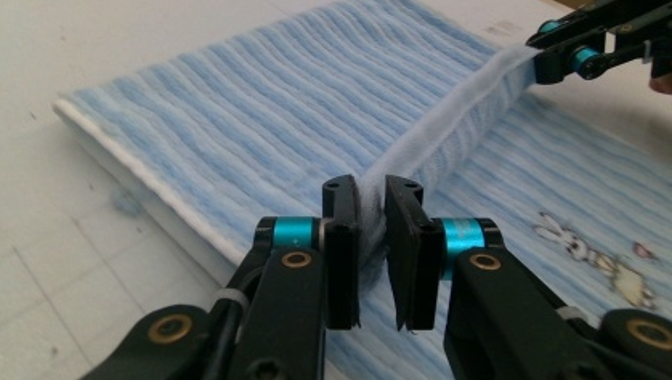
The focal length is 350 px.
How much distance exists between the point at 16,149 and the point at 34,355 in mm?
95

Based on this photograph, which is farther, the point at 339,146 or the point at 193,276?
the point at 339,146

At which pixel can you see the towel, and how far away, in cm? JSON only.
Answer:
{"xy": [276, 109], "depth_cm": 20.3}

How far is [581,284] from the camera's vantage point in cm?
16.6

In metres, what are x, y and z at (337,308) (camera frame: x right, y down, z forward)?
(0.000, 0.027, 0.080)

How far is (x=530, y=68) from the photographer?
232mm

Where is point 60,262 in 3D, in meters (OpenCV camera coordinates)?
(-0.101, 0.026, 0.125)

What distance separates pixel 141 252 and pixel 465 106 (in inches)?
6.81

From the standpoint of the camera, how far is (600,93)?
30.8 cm

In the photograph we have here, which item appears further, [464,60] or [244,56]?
[464,60]

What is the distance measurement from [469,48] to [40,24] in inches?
11.67

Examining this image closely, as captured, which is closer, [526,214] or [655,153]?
[526,214]

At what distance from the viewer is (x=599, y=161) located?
237mm

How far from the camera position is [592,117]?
0.911 feet

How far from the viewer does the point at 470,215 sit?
0.178m

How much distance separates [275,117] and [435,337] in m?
0.139

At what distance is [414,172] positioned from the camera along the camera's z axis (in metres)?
0.155

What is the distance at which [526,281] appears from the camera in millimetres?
63
